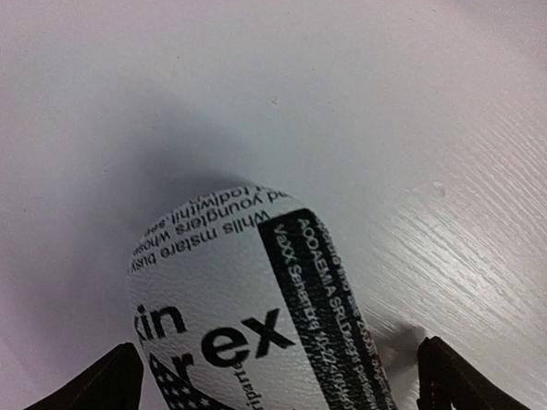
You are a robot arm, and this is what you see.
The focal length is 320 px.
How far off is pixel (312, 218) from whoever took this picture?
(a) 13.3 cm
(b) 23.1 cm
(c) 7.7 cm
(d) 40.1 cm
c
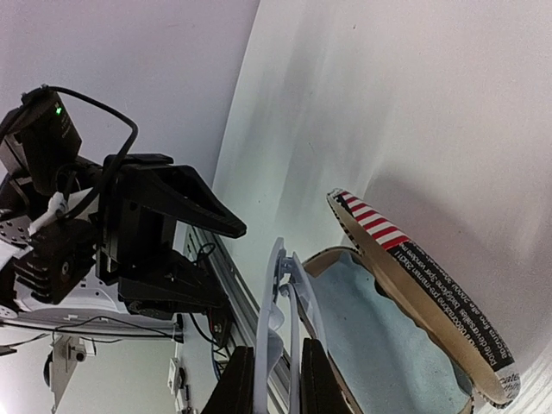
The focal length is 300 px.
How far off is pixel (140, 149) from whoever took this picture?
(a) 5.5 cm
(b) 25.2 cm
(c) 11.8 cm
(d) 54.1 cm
d
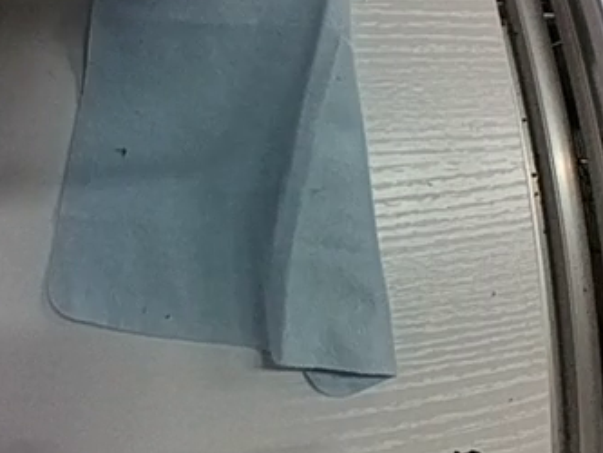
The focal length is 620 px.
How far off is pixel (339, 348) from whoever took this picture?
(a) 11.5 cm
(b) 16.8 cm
b
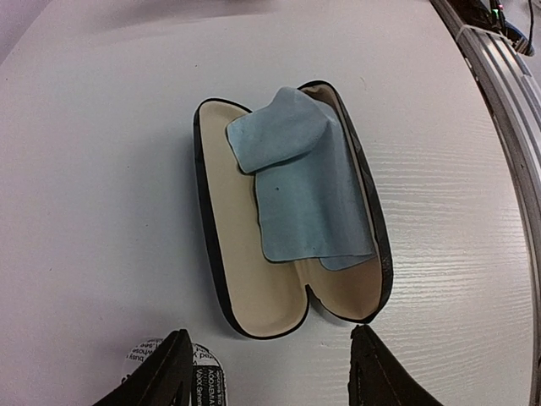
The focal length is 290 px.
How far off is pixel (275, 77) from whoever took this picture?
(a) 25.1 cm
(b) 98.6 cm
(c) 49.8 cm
a
